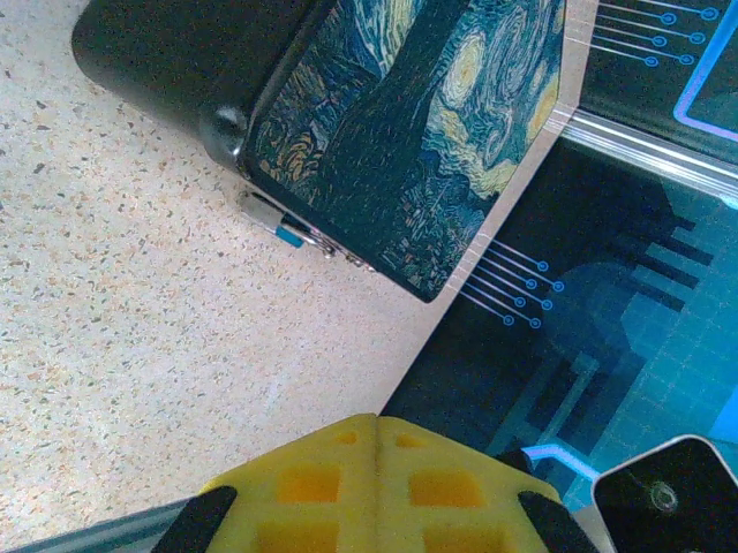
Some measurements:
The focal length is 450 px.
**Camera-to-point x=349, y=480 range?**
65 mm

**Compute the depth of point x=123, y=354 in camera coordinates.**
229 mm

**Which is further into the scene, point x=692, y=274 or point x=69, y=419?**
point x=692, y=274

**Identify whichever of point x=691, y=310 and point x=512, y=23 lies farther from the camera.**
point x=691, y=310

**Checking: how far is point x=632, y=516 from my camera right now?**
132 mm

**Q: distance between point x=123, y=354 and point x=349, y=480?**
205 mm

